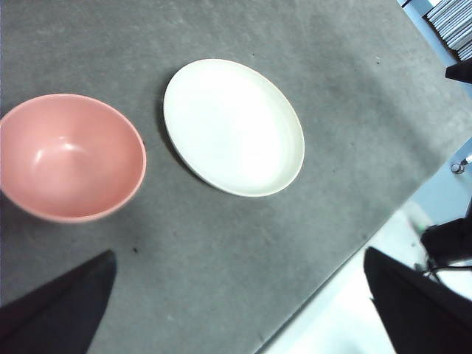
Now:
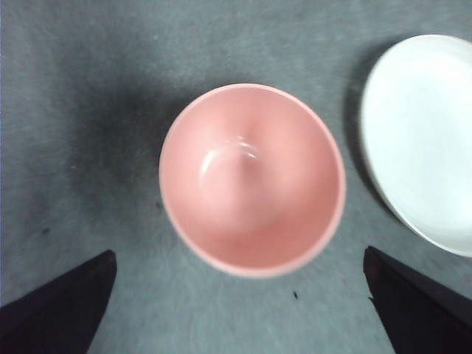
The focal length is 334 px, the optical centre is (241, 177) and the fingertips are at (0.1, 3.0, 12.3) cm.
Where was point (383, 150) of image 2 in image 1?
[187, 139]
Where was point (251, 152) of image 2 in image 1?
[76, 149]
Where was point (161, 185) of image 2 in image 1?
out of view
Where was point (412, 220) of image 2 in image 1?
[219, 182]
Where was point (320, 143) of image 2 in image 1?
[127, 132]
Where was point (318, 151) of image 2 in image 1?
[127, 138]
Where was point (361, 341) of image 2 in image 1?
[194, 272]
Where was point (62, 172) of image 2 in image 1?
out of view
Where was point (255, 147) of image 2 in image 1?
[80, 145]
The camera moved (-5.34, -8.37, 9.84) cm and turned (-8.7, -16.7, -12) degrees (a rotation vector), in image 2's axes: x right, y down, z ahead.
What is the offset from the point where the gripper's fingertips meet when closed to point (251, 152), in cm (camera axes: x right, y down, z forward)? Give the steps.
Match in image 1: (76, 149)
Lens distortion: small
Corrected for the turn = (76, 149) rotated by (8.7, 16.7, 12) degrees = (195, 80)
Shift in y = 80 - 152 = -72 px
Pixels from centre = 80 - 177 = -97 px
Depth = (focal length × move down - pixels from centre × move ahead) / shift = (334 × (-8.37) - (-97) × 9.84) / (-72) = (-2795.58 - (-954.48)) / (-72) = -1841.1 / (-72) = 25.6 cm
Right of the camera = (x - centre x) × depth / focal length = (251 - 241) × 25.6 / 334 = 0.8 cm
Down from the camera = (y - centre y) × depth / focal length = (152 - 177) × 25.6 / 334 = -1.9 cm
Offset = (right, down, depth) - fingertips = (0.8, -1.9, 25.6) - (0.1, 3.0, 12.3) = (0.7, -4.9, 13.3) cm
If I closed now, would that point be between the fingertips? no
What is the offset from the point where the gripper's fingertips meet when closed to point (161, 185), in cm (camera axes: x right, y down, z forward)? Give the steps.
Match in image 1: out of view, so can't triangulate
Estimated depth ≈ 19.7 cm
Right of the camera = (x - centre x) × depth / focal length = (161 - 241) × 19.7 / 334 = -4.7 cm
Down from the camera = (y - centre y) × depth / focal length = (185 - 177) × 19.7 / 334 = 0.5 cm
Offset = (right, down, depth) - fingertips = (-4.7, 0.5, 19.7) - (0.1, 3.0, 12.3) = (-4.8, -2.5, 7.4) cm
If I closed now, would that point be between the fingertips? no
